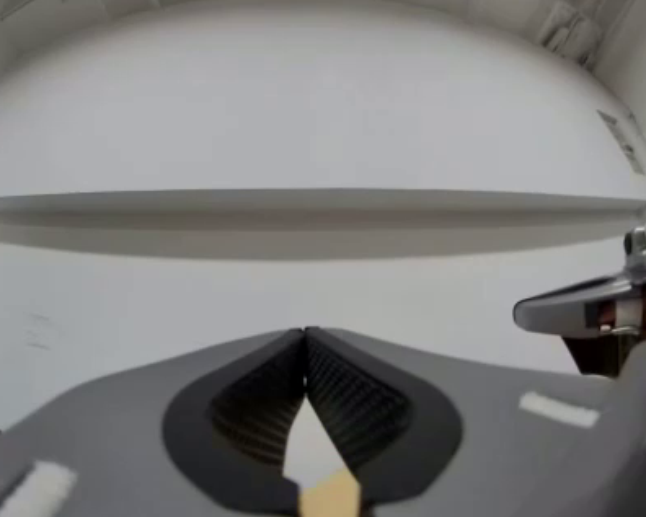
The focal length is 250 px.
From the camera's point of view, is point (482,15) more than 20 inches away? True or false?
True
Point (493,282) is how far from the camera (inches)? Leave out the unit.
30.5
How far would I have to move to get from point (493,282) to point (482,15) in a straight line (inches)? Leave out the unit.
78.9
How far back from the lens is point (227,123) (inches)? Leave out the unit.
25.7
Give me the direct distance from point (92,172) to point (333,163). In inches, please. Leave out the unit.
30.4
